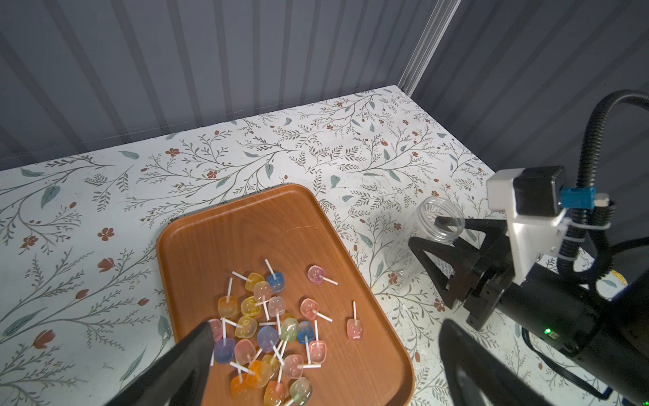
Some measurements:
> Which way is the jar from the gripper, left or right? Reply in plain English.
Easy: right.
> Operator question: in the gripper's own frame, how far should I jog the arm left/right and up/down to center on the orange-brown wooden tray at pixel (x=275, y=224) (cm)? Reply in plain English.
Move the gripper 7.2cm left and 9.3cm down.
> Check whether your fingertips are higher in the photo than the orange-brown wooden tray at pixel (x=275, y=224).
No.
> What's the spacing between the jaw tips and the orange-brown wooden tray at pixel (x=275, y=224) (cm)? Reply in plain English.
Approximately 25.4cm.
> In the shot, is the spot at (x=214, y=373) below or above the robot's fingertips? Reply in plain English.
The spot at (x=214, y=373) appears below the robot's fingertips in the shot.
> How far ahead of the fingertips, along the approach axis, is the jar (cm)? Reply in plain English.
21.7cm.
